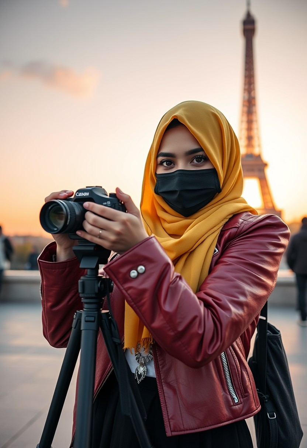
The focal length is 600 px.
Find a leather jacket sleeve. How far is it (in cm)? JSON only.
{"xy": [216, 294], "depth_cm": 112.5}
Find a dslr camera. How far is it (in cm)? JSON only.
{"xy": [74, 210], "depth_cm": 111.4}
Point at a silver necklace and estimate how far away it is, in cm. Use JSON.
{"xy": [142, 363], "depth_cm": 126.3}
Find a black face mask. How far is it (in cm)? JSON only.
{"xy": [188, 189], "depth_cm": 137.3}
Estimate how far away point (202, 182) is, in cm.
138.5
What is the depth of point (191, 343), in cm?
106.9
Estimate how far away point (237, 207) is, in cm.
134.7
